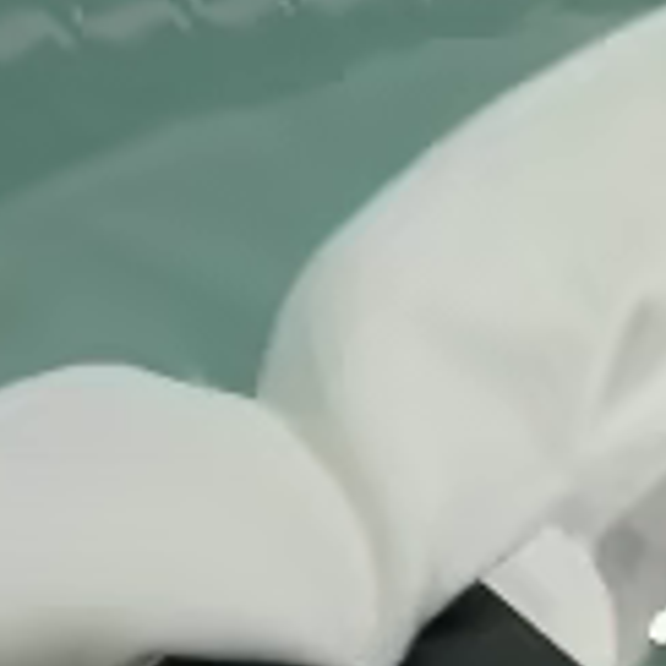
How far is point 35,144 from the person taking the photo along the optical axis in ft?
1.153

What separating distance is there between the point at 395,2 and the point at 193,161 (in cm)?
8.7

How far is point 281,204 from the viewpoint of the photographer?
0.392 meters

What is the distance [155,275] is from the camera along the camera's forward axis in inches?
14.68

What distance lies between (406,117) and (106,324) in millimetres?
118

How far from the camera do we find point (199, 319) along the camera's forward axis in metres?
0.381

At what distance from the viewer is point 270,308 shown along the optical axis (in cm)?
39.3

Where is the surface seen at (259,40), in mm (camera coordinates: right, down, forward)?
(-21, -85, 385)

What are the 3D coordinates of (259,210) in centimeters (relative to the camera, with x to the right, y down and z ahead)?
(-2.2, -3.6, 38.8)

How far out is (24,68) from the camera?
349 mm

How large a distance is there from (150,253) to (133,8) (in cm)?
6.7

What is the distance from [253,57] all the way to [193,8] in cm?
2.2

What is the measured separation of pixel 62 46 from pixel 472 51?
13.8cm

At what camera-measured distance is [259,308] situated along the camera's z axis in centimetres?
39.1

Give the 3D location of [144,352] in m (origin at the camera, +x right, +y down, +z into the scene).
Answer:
(-0.053, 0.005, 0.373)

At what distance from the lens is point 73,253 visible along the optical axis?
0.360 meters

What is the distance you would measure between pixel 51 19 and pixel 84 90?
0.020m

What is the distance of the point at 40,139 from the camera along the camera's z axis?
0.352 metres
